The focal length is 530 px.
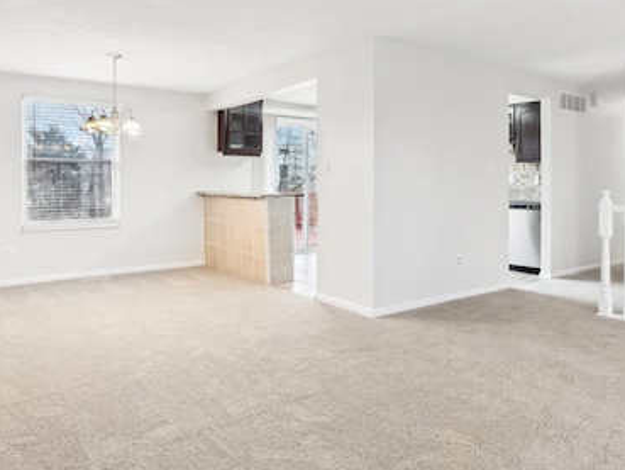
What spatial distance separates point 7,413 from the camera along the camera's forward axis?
3033mm

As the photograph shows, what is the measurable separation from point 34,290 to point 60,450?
4116 mm

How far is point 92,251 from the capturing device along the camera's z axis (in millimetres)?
7069

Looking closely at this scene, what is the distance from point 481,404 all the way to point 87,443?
1954 millimetres

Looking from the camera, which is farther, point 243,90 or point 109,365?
point 243,90

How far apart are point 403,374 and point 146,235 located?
503 cm

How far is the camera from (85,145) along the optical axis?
6991 millimetres

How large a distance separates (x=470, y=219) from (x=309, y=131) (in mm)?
4362

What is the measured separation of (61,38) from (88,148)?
240 cm

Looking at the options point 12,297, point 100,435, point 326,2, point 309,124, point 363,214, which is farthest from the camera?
point 309,124

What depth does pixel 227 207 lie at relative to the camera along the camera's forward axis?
7268 mm

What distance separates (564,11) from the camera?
3703 millimetres

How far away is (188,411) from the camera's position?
2946 millimetres

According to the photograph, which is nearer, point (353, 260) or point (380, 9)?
point (380, 9)

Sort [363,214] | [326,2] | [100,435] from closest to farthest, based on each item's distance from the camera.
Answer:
[100,435], [326,2], [363,214]

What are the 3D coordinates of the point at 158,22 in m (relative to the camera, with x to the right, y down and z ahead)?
(-1.23, -1.71, 4.27)

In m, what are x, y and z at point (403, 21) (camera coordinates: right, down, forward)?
(0.74, -1.71, 4.06)

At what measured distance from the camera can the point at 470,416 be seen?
107 inches

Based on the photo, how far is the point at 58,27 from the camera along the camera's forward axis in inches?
176

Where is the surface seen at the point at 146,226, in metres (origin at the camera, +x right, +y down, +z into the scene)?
(-2.22, -0.14, 7.42)

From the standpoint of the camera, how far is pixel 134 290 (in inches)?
242

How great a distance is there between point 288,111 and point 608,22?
5.31 metres
